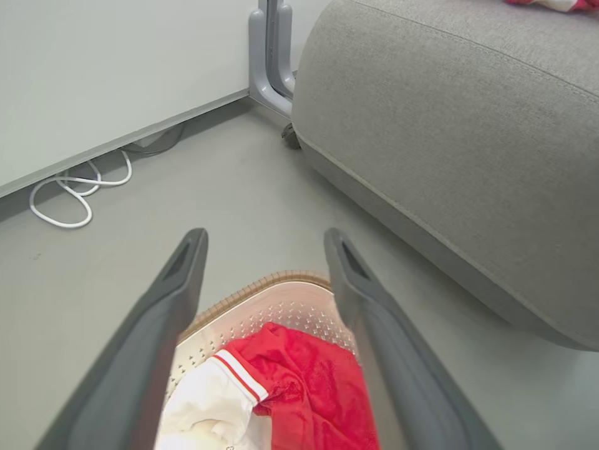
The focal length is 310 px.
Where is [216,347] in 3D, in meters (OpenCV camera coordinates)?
(-0.092, 0.136, 0.337)

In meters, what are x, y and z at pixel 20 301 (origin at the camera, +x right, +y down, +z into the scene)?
(-0.428, 0.119, 0.429)

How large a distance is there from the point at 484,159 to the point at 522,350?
1.036 ft

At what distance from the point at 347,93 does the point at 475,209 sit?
0.733 feet

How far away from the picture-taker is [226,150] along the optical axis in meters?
0.695

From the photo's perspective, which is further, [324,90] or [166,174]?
[166,174]

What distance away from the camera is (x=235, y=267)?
0.509 m

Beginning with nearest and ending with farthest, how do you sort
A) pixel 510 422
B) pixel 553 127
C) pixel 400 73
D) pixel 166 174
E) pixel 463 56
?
pixel 553 127, pixel 463 56, pixel 400 73, pixel 510 422, pixel 166 174

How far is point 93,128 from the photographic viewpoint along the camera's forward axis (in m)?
0.516

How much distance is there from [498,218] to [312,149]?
31.0 centimetres

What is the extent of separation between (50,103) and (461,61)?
57.9 centimetres

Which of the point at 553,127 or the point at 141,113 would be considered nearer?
the point at 553,127

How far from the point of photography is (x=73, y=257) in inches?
19.06

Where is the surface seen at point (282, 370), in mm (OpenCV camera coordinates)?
(-17, 153, 324)

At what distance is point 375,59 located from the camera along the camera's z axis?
0.382 meters

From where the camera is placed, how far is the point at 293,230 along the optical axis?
1.874 ft

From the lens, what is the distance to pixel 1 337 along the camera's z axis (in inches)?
15.53

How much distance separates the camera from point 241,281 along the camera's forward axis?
49.3 centimetres

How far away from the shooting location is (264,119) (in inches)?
30.89

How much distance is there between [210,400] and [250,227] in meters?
0.312

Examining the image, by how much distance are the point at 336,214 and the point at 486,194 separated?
0.954ft

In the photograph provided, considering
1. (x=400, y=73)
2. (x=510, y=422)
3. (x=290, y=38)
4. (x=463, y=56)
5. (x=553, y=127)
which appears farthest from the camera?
(x=290, y=38)

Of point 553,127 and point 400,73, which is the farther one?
point 400,73
